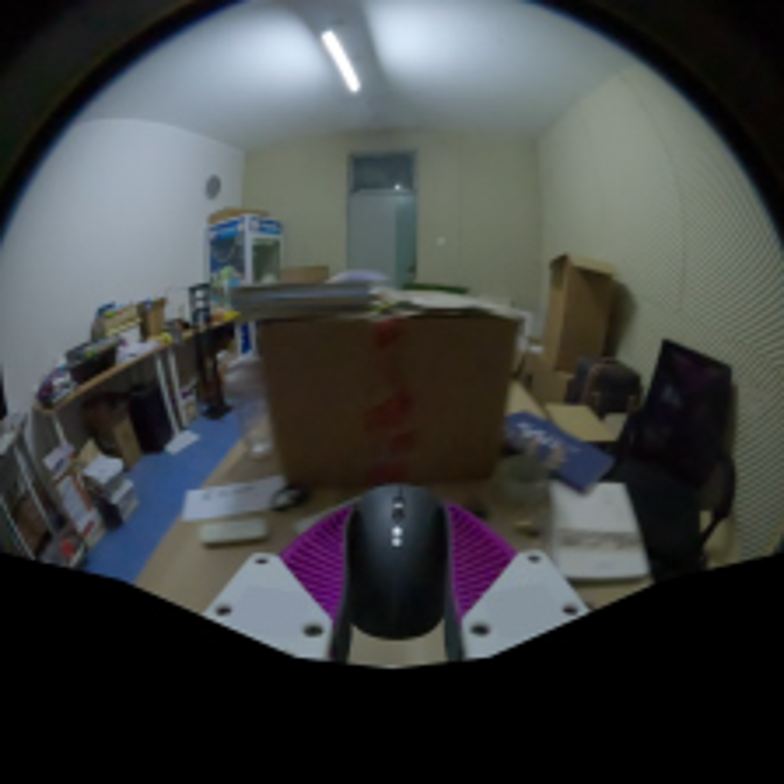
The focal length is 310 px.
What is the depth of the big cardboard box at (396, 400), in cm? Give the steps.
Physical size ≈ 38.6 cm
Edges: (272, 404), (507, 397)
Apparent size = sqrt((507 - 272)^2 + (404 - 397)^2) = 235 px
Distance from the camera = focal length * physical size / apparent size = 310 * 38.6 / 235 = 50.9 cm
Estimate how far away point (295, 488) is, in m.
0.520
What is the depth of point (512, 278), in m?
3.341
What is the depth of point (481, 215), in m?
3.136
